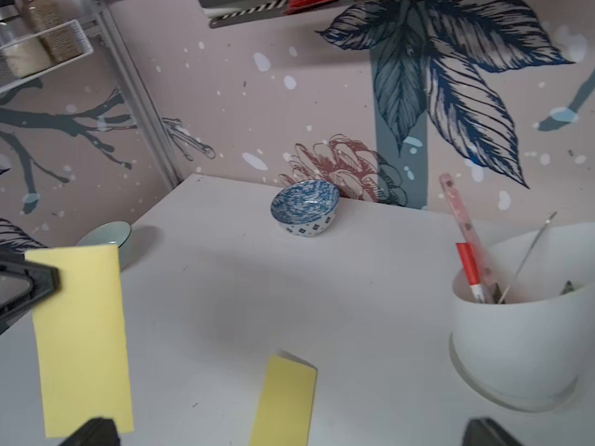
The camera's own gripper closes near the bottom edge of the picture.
Question: Which direction, left or right, aligns the end effector with the yellow paper at (x=78, y=320)?
Answer: Left.

Question: what depth is the yellow paper at (x=78, y=320) at
[cm]
Answer: 23.7 centimeters.

